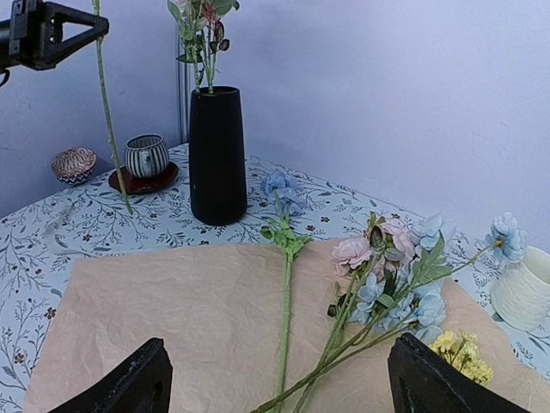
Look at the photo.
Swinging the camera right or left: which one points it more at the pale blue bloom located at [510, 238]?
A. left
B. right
B.
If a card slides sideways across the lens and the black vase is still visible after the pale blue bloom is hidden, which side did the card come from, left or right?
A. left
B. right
B.
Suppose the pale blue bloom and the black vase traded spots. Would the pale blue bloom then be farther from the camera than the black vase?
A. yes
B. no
A.
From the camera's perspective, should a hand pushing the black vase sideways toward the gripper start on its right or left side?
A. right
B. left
B.
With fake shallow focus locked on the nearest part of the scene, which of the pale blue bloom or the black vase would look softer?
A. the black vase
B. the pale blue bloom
A.
